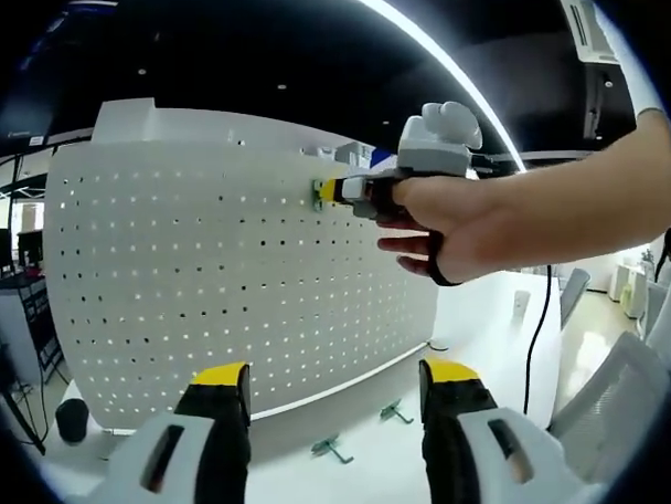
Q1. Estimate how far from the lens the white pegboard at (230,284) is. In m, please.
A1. Approx. 0.247 m.

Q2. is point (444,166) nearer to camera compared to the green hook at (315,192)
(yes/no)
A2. Yes.

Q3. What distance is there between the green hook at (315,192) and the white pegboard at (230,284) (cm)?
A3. Approx. 15.9 cm.

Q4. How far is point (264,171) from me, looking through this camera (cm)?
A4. Approx. 25.8 cm.

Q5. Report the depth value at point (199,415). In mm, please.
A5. Approx. 51 mm.

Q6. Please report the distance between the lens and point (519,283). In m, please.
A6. Approx. 1.121 m.

